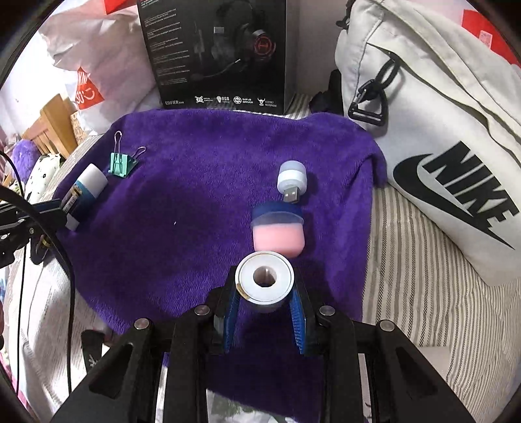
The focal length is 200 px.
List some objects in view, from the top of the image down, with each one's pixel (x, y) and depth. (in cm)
- green binder clip: [121, 165]; 18.4 cm
- white USB light: [292, 179]; 14.6 cm
- pink jar with blue lid: [277, 227]; 12.8 cm
- purple towel: [153, 244]; 14.5 cm

